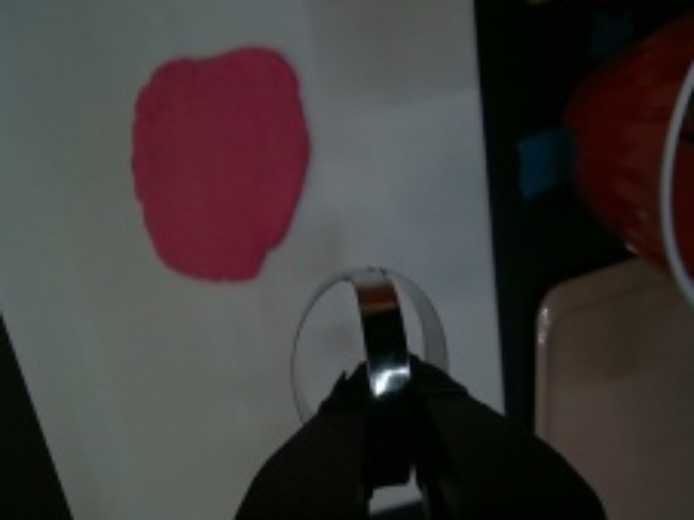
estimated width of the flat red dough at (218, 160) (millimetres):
92
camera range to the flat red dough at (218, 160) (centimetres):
25.5
